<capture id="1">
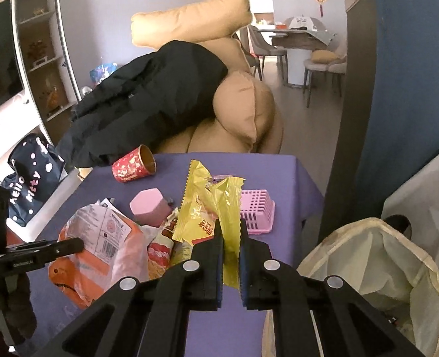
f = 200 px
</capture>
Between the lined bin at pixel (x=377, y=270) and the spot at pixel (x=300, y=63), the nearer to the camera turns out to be the lined bin at pixel (x=377, y=270).
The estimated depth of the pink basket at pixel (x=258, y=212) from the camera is 254mm.
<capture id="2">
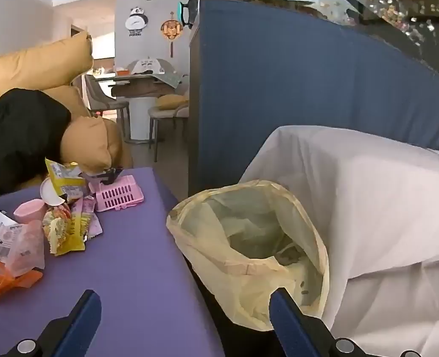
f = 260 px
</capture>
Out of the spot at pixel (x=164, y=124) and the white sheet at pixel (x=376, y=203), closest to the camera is the white sheet at pixel (x=376, y=203).
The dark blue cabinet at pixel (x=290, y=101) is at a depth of 552mm.
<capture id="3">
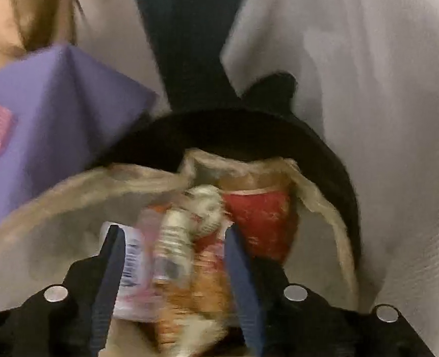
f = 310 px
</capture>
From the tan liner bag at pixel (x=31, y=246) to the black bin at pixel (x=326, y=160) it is 209mm.
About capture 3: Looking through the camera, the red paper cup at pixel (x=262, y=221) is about 236mm away.
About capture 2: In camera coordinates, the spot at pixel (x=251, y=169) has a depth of 593mm.
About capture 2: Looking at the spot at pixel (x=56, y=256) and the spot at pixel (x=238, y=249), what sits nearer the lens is the spot at pixel (x=56, y=256).
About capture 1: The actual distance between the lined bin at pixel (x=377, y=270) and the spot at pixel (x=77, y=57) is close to 2429mm.
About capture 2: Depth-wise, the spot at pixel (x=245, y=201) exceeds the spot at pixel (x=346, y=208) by 139mm.
